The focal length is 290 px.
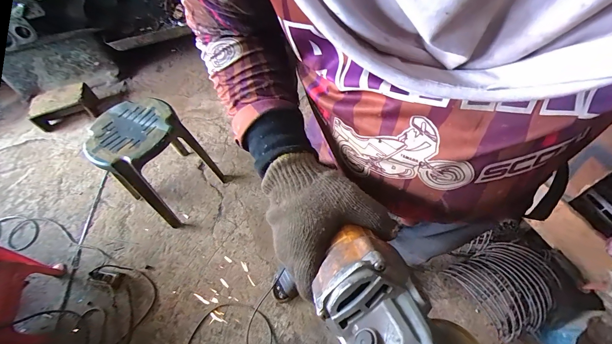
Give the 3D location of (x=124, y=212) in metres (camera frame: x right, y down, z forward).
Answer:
(-0.847, 0.189, 1.330)

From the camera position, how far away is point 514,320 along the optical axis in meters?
0.881

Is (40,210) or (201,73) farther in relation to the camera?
(201,73)

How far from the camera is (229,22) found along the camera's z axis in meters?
0.289

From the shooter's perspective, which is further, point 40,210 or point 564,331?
point 40,210

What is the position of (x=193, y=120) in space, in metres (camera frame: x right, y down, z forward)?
(-0.644, -0.291, 1.629)

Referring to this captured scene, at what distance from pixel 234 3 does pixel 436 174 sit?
235 millimetres

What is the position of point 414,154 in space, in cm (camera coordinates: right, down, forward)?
(8.6, -1.4, 22.5)

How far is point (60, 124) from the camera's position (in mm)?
1564

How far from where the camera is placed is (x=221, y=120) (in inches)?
64.09

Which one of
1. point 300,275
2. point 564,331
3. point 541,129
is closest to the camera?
point 541,129

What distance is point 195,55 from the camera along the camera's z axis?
2.076m

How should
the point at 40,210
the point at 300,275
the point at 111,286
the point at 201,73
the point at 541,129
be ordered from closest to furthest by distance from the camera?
1. the point at 541,129
2. the point at 300,275
3. the point at 111,286
4. the point at 40,210
5. the point at 201,73

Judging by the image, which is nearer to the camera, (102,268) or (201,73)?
(102,268)

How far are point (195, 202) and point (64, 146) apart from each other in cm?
85.1

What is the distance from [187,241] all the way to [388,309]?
1.200 m

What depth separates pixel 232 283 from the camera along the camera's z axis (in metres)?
1.110

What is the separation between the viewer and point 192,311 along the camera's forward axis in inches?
41.88

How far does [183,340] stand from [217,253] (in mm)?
318

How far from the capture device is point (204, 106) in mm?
1688

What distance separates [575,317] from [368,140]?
1.130 meters

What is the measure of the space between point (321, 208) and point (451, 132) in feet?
0.389

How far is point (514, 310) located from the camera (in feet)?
2.924
